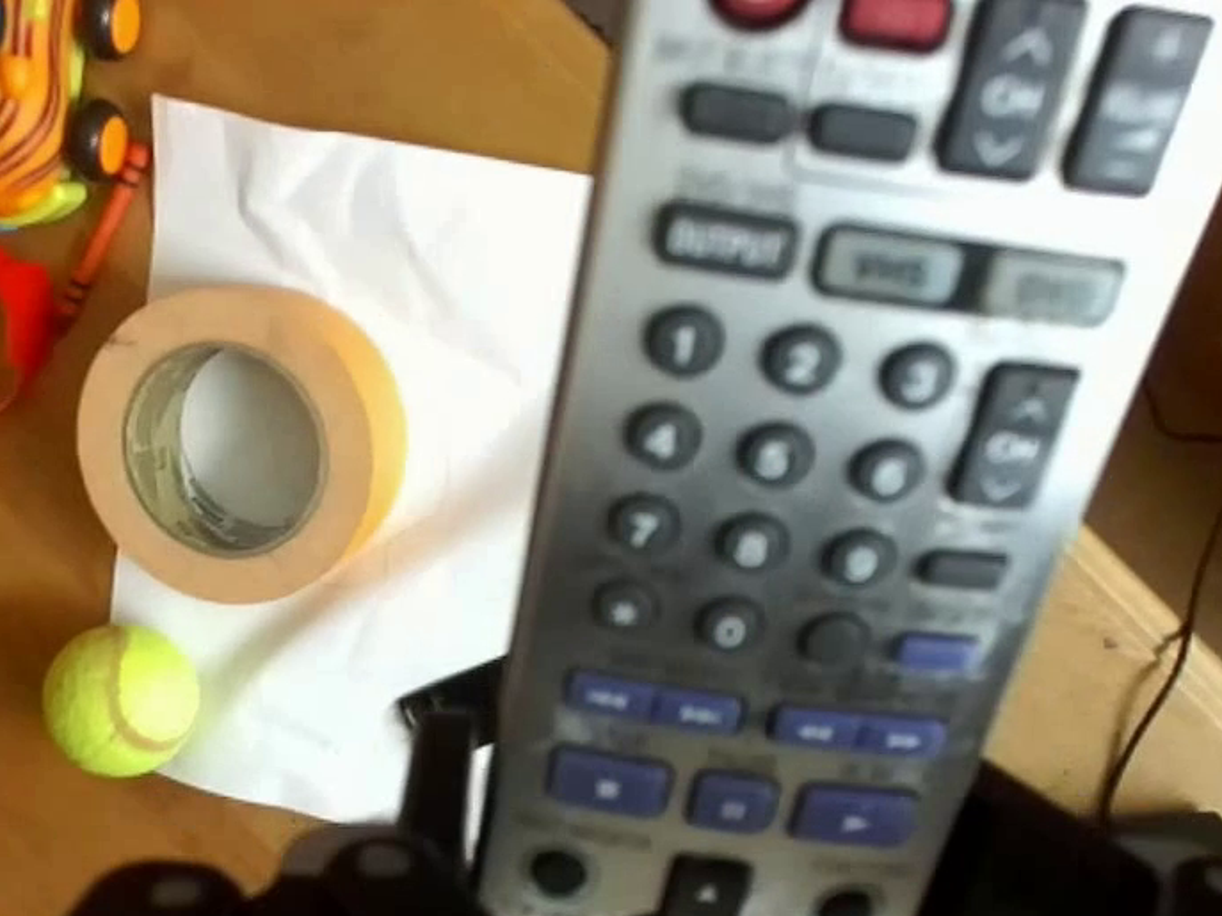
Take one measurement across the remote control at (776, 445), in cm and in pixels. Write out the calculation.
True size ≈ 5.0 cm
Opposite edges: (562, 357), (1059, 563)
Size in pixels = √((1059 - 562)² + (563 - 357)²) = 538 px
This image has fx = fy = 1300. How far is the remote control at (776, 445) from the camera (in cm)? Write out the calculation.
Distance from the camera = focal length · true size / size in pixels = 1300 · 5.0 / 538 = 12.1 cm
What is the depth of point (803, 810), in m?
0.14
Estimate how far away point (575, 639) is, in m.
0.13
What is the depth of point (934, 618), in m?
0.12
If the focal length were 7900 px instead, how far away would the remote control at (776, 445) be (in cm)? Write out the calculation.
Distance from the camera = focal length · true size / size in pixels = 7900 · 5.0 / 538 = 73.4 cm
